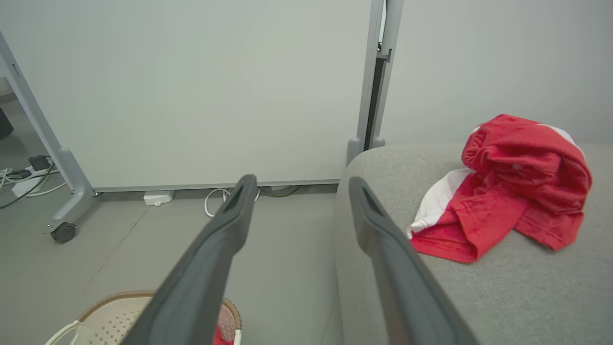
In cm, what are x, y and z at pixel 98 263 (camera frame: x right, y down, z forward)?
(-58.3, 26.5, 64.0)

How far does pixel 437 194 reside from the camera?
0.305 m

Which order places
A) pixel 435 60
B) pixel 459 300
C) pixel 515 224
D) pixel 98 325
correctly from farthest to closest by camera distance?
pixel 435 60, pixel 98 325, pixel 515 224, pixel 459 300

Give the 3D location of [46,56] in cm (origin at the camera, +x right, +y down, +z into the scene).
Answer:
(-68.2, -30.1, 57.6)

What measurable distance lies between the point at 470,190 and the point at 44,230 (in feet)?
3.917

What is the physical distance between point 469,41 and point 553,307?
0.654m

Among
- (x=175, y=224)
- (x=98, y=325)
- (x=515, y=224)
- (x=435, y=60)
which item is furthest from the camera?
(x=175, y=224)

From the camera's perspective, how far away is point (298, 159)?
2.570 ft

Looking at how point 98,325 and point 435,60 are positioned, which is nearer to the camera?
point 98,325

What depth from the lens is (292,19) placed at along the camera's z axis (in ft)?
1.856

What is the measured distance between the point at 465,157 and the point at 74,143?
103.0 centimetres

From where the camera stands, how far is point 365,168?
42.9 cm

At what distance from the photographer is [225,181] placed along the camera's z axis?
819mm

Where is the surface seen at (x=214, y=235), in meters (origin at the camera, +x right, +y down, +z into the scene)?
(-0.029, 0.021, 0.074)

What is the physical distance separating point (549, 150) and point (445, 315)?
284mm

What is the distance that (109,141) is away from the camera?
0.718 m

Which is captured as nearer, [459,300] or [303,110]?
[459,300]

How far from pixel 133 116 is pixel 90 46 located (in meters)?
0.196

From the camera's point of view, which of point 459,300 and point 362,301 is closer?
point 459,300

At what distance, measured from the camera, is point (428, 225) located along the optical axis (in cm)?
25.1

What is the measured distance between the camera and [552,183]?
0.229 meters

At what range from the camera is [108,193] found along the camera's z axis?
0.907m

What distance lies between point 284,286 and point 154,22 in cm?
72.4
